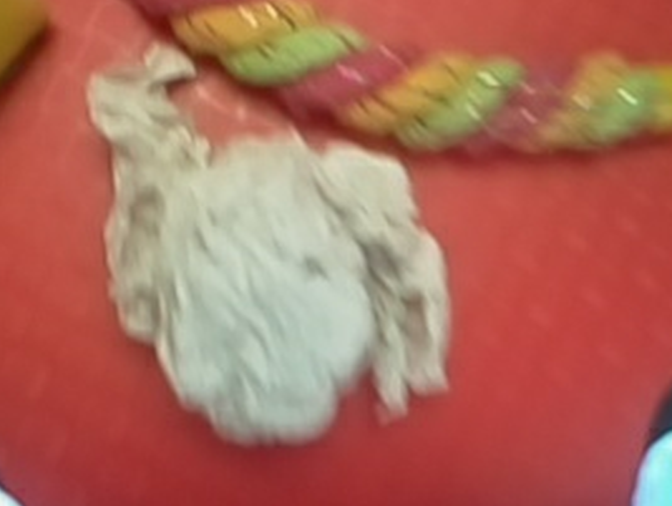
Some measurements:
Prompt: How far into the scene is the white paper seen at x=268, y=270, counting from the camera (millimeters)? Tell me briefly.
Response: Its depth is about 118 millimeters.

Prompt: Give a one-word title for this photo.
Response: Crumpled

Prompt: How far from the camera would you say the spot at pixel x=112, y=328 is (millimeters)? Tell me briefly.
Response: 153 millimeters.

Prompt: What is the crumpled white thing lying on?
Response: It is lying on a red surface.

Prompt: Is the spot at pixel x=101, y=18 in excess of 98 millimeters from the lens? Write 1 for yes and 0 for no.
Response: 1

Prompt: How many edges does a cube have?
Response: Twelve edges

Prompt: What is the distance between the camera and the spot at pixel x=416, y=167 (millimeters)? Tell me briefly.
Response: Maybe 160 millimeters.

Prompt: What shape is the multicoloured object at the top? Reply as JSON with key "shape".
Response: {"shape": "twisted rope"}

